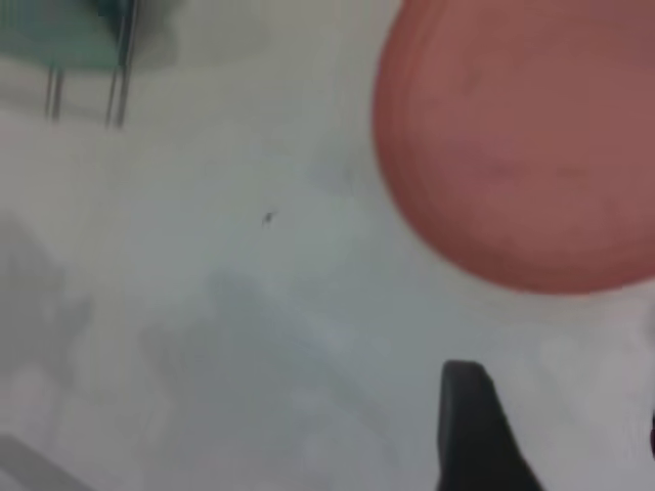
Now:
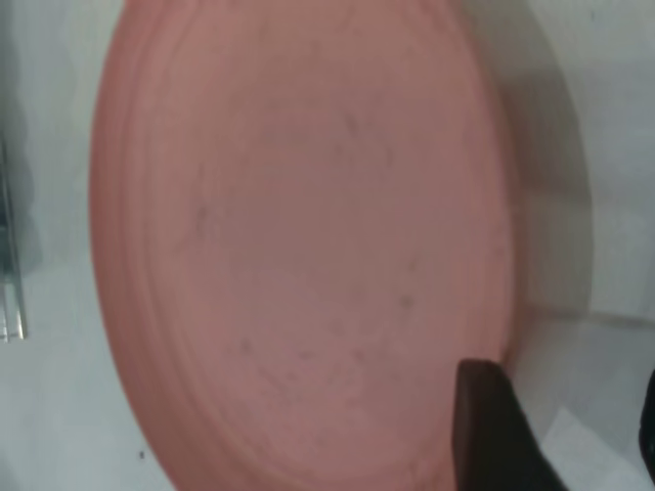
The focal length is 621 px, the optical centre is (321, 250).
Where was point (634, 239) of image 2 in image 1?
out of view
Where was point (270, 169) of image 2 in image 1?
[509, 28]
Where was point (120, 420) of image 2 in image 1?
[269, 196]
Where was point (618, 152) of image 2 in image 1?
out of view
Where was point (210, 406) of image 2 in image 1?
[402, 174]
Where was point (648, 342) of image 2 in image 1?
out of view
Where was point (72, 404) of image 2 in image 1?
[203, 187]
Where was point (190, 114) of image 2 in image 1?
out of view
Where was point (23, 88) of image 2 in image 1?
out of view
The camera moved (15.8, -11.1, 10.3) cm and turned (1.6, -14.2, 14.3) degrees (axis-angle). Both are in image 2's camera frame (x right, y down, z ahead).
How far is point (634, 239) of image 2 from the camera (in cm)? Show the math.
Match in image 1: out of view, so can't triangulate
Depth by eye ≈ 12.4 cm
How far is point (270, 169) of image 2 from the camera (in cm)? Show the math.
Match in image 1: (509, 28)
Lens distortion: small
Corrected for the turn = (509, 28) rotated by (-1.6, 14.2, -14.3) degrees = (622, -37)
Disparity in x = 622 - 270 = 352 px
Pixels from centre = 622 - 321 = 301 px
Depth = (focal length * move right - pixels from centre * move ahead) / disparity = (621 * 15.8 - 301 * 10.3) / 352 = (9811.8 - 3100.3) / 352 = 6711.5 / 352 = 19.1 cm
